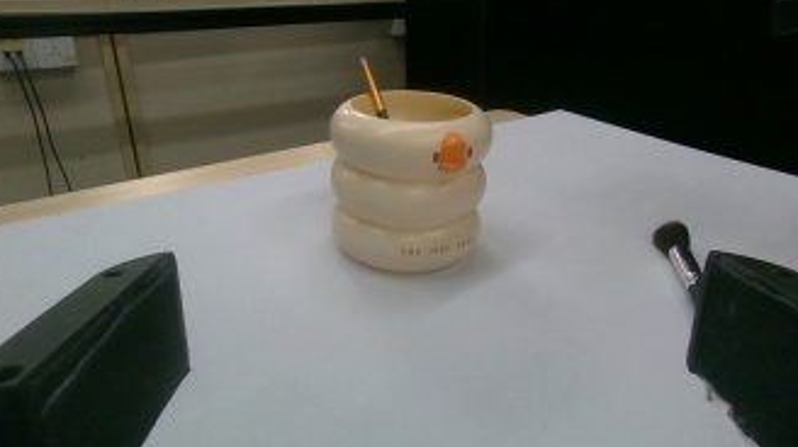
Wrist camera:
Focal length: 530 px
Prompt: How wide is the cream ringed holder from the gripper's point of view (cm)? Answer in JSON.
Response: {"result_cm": 9.6}

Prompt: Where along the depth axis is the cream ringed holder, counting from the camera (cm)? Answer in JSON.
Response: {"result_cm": 30.5}

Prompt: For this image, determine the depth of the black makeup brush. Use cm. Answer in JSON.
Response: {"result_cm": 35.6}

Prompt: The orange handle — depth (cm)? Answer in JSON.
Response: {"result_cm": 35.3}

